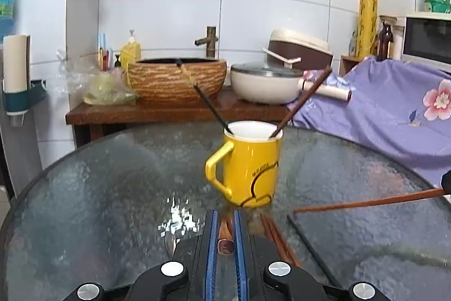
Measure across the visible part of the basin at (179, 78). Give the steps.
Actual size ~ 14.1 cm
Opposite edges: (177, 62), (177, 103)
Size in the image = 103 - 62 = 41 px
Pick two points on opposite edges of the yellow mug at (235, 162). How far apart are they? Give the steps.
Actual size ~ 10.5 cm
Opposite edges: (207, 159), (278, 168)
Size in the image = sqrt((278 - 207)**2 + (168 - 159)**2) = 72 px
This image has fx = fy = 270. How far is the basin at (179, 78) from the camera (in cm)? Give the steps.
Depth = focal length * actual size / size in the image = 270 * 14.1 / 41 = 92.9 cm
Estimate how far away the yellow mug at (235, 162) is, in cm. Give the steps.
Depth = focal length * actual size / size in the image = 270 * 10.5 / 72 = 39.4 cm
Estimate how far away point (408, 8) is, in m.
1.03
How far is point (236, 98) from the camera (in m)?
1.08
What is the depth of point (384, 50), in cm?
108.9
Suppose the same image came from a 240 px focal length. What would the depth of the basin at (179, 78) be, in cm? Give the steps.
Depth = focal length * actual size / size in the image = 240 * 14.1 / 41 = 82.5 cm
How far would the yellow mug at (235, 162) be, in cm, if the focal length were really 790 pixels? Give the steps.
Depth = focal length * actual size / size in the image = 790 * 10.5 / 72 = 115.2 cm
